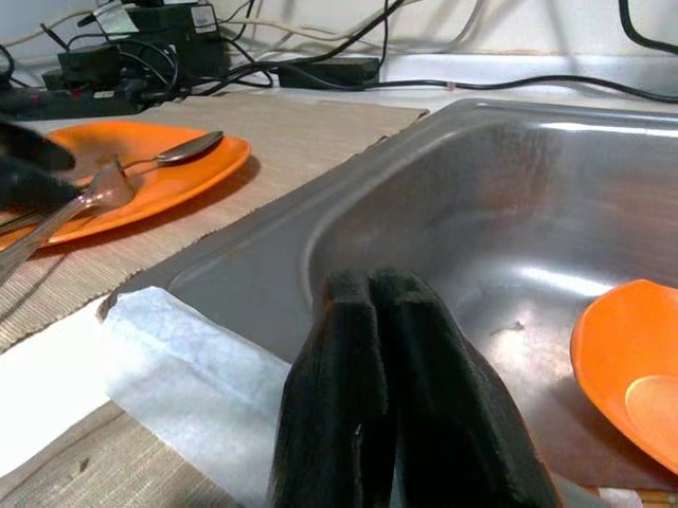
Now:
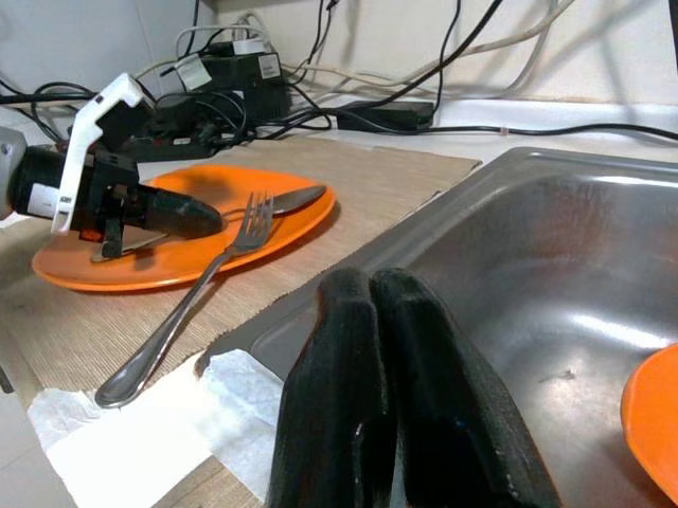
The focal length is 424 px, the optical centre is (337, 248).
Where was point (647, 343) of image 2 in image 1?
[591, 290]
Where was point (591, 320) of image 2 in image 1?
[538, 271]
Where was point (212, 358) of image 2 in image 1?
[120, 297]
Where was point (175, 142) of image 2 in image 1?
[96, 95]
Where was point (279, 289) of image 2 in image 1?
[206, 227]
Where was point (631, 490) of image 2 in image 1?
[579, 430]
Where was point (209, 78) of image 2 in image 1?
[135, 29]
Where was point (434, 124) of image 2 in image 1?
[381, 79]
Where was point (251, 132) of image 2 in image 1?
[185, 89]
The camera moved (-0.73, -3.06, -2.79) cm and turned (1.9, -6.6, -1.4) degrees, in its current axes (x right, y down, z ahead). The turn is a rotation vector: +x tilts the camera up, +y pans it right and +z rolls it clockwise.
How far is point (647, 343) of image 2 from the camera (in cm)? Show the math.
In image 1: (591, 290)
Lens distortion: small
Corrected for the turn = (591, 290) rotated by (-1.9, 6.6, 1.4) degrees = (663, 316)
Parallax in y = 316 - 343 = -27 px
Pixels from centre = 316 - 248 = 68 px
Depth = (focal length · move down - pixels from centre · move ahead) / parallax = (424 · (-3.06) - 68 · (-2.79)) / (-27) = (-1297.44 - (-189.72)) / (-27) = -1107.72 / (-27) = 41.0 cm
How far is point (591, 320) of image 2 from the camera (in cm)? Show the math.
In image 1: (538, 271)
Lens distortion: small
Corrected for the turn = (538, 271) rotated by (-1.9, 6.6, 1.4) degrees = (601, 293)
Parallax in y = 293 - 320 = -27 px
Pixels from centre = 293 - 248 = 45 px
Depth = (focal length · move down - pixels from centre · move ahead) / parallax = (424 · (-3.06) - 45 · (-2.79)) / (-27) = (-1297.44 - (-125.55)) / (-27) = -1171.89 / (-27) = 43.4 cm
